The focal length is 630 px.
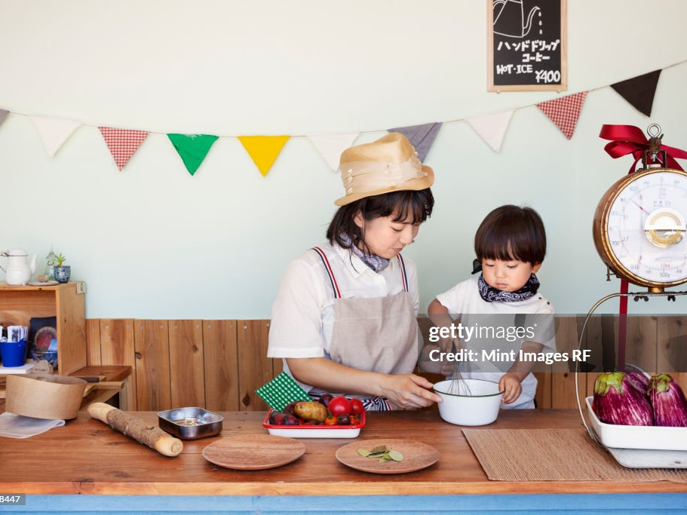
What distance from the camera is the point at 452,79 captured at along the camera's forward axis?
2.99 metres

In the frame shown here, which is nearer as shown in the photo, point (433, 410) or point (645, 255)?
point (645, 255)

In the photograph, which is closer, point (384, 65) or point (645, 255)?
point (645, 255)

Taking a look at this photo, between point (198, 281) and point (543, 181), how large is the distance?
68.8 inches

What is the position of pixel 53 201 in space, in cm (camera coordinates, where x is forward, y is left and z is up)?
(305, 142, 27)

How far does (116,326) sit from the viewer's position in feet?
10.1

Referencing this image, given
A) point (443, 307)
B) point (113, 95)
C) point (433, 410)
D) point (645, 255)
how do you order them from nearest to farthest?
point (645, 255), point (433, 410), point (443, 307), point (113, 95)

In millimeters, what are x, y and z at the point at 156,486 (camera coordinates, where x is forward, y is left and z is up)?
(1405, 420, -515)

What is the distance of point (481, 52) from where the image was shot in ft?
9.81

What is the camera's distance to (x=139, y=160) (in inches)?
120

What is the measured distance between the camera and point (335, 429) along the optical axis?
1.70m

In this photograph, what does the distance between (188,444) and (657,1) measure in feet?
9.28

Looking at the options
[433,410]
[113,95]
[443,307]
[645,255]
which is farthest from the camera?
[113,95]

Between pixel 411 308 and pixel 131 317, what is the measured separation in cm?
149

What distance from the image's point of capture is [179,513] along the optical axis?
4.72 ft

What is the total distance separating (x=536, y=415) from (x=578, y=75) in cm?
178

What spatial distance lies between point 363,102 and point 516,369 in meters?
1.45

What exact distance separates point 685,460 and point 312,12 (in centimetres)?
243

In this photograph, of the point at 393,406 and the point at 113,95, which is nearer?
the point at 393,406

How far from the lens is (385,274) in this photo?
236cm

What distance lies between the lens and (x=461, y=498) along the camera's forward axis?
1.42 metres

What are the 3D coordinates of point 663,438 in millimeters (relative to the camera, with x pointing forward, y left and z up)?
(1499, -767, -433)

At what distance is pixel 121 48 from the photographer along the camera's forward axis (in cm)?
299
